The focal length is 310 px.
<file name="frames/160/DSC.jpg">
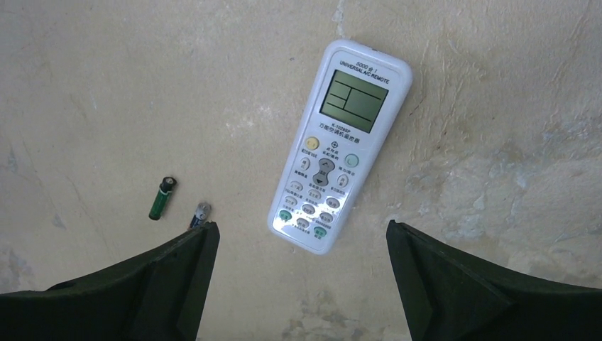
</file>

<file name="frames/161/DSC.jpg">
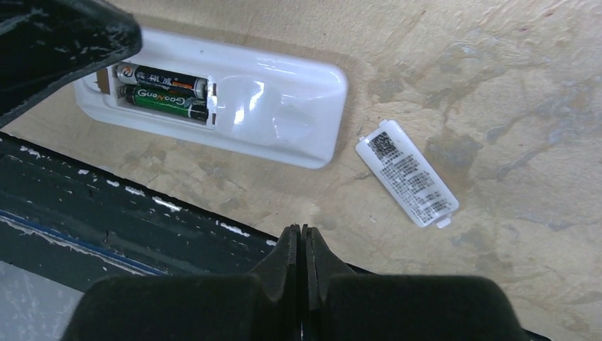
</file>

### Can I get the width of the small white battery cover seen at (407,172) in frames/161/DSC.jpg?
I'd put it at 2.3 cm.

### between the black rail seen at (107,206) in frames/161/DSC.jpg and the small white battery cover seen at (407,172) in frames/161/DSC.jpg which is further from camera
It's the black rail.

